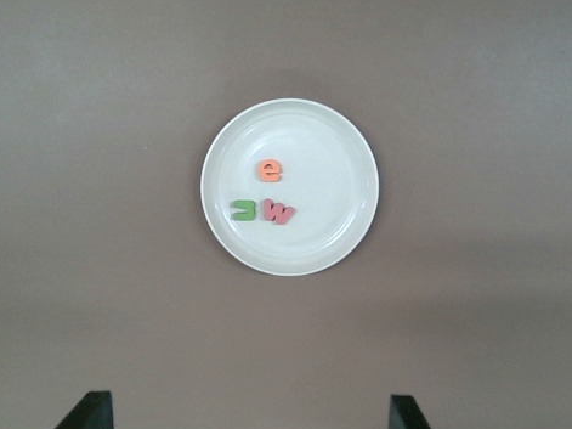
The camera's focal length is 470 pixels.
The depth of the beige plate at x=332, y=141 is 53.3cm.
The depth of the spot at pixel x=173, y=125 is 54.2cm.
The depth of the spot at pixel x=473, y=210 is 55.2cm.
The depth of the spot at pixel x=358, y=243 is 55.9cm.
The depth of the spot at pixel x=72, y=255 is 56.6cm.
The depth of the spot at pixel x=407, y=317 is 57.2cm.
